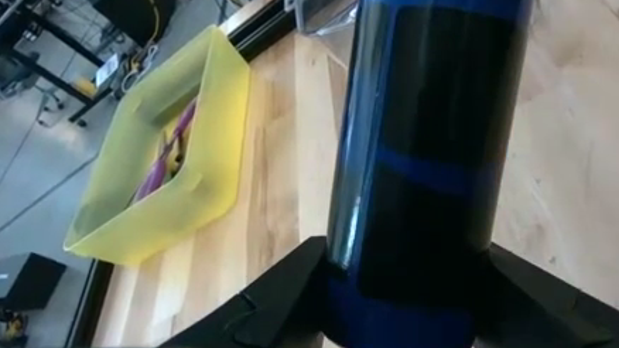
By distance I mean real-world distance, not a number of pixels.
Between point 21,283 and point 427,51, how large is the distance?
3415 mm

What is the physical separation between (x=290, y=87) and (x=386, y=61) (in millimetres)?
424

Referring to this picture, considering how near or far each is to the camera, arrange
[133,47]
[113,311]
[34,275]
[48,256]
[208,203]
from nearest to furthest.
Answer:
[208,203] → [113,311] → [34,275] → [48,256] → [133,47]

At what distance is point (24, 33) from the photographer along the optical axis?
12.959ft

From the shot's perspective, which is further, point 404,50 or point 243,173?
point 243,173

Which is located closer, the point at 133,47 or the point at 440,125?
the point at 440,125

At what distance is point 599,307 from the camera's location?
0.217 ft

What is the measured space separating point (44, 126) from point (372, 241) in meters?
5.917

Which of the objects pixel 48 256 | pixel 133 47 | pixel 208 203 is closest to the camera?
pixel 208 203

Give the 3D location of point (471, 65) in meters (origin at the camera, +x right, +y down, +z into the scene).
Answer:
(0.028, -0.019, 0.077)

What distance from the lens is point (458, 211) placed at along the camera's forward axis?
81 mm

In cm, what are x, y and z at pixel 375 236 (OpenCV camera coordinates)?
(1.2, 1.2, 8.4)

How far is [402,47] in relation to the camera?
0.079m

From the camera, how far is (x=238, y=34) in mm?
631

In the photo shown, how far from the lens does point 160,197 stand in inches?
16.53

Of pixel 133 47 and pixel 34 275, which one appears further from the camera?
pixel 133 47

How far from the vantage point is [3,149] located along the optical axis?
552.4cm

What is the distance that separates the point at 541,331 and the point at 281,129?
1.345ft

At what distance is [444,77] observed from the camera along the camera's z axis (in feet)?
0.254

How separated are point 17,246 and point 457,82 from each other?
431.2 centimetres

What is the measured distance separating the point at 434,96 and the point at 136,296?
0.462 m

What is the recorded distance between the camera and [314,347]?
3.44 inches

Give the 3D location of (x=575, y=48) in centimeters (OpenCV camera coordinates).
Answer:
(17.2, -8.1, 27.8)
